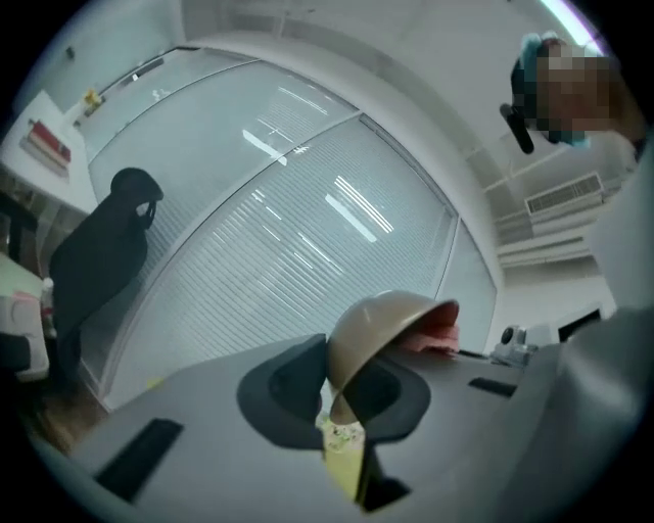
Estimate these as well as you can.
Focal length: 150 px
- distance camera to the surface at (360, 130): 31.2 inches
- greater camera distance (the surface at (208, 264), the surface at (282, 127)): the surface at (282, 127)
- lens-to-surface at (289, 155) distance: 23.9 inches
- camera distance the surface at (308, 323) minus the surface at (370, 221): -6.2 inches
